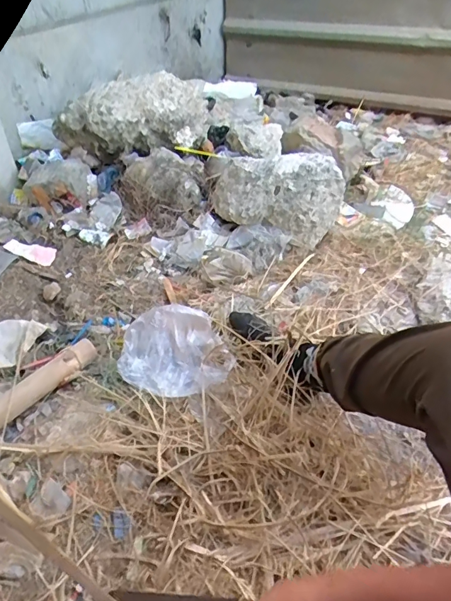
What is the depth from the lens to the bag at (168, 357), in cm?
85.3
